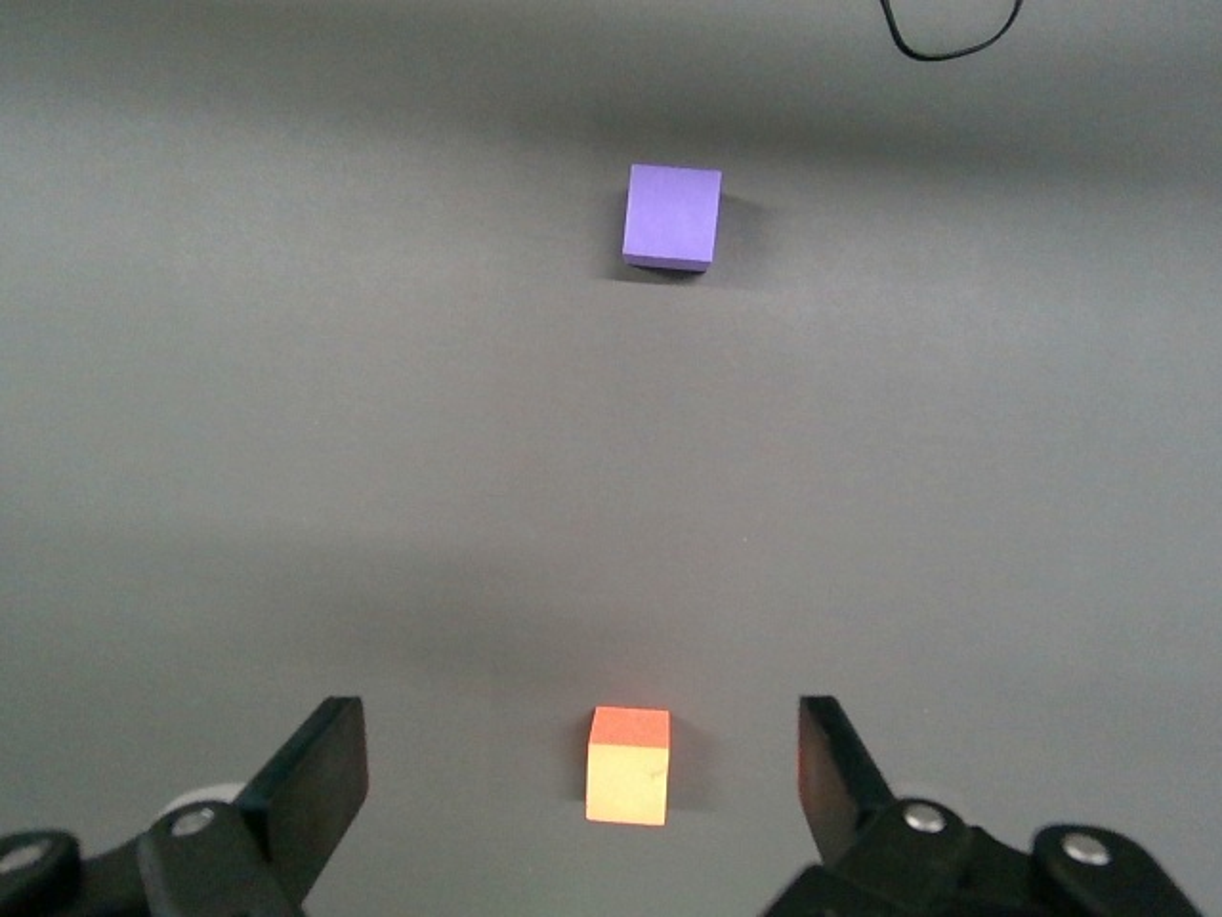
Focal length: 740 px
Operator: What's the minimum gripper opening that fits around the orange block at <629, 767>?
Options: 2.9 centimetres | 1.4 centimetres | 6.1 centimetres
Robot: 6.1 centimetres
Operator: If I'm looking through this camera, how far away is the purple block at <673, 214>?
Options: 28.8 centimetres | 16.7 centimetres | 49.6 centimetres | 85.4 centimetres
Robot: 49.6 centimetres
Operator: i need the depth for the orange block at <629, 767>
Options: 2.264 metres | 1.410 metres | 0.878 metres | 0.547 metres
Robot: 0.547 metres
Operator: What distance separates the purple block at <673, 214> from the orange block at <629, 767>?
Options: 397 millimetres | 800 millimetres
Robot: 397 millimetres
